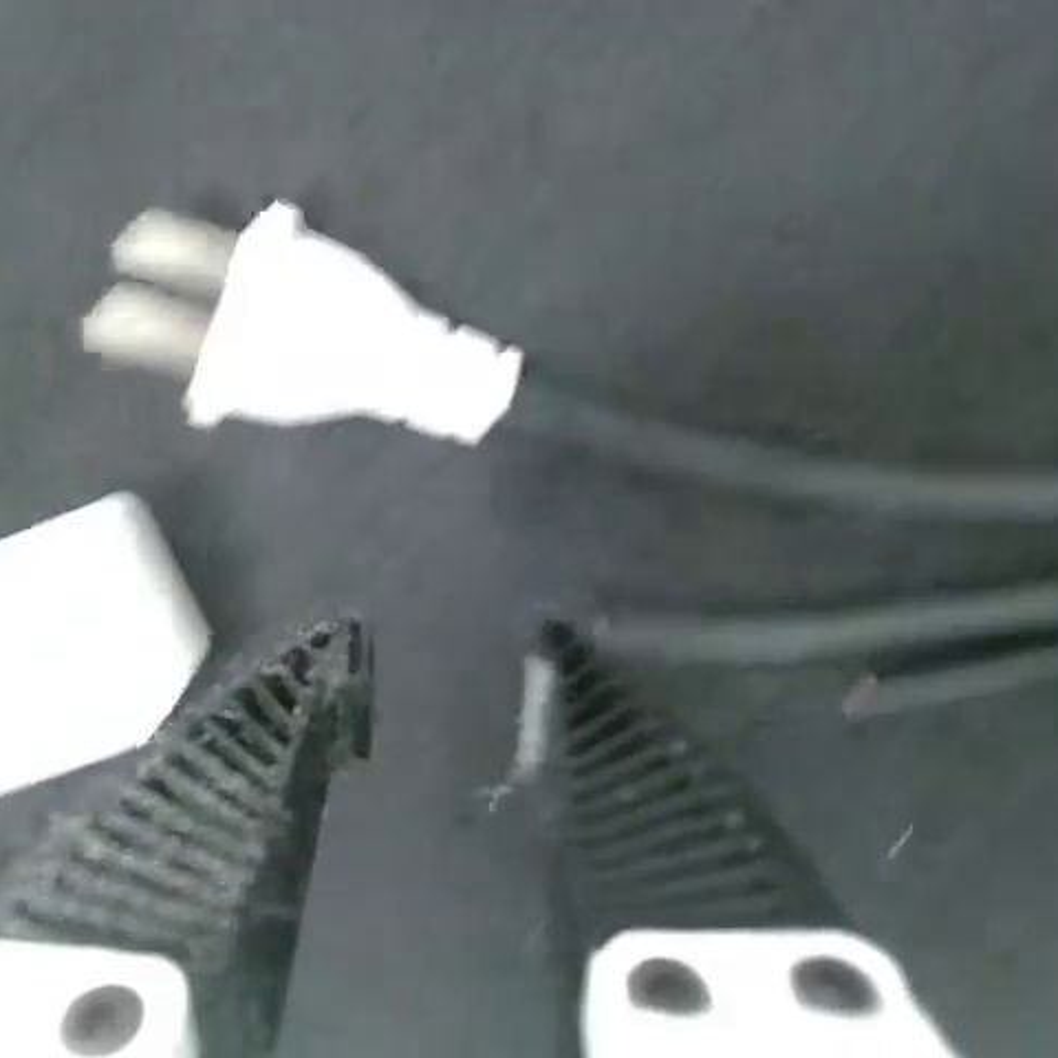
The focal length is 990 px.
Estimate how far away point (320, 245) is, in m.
0.141
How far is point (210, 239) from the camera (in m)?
0.142
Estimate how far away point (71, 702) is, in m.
0.161
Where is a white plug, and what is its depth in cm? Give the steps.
Position in the image: (309, 340)
Opposite edges: (119, 237), (430, 434)
Size in the image = sqrt((430 - 119)^2 + (434 - 237)^2) = 368 px
Real size: about 5.3 cm
Distance = focal length * real size / size in the image = 990 * 5.3 / 368 = 14.3 cm
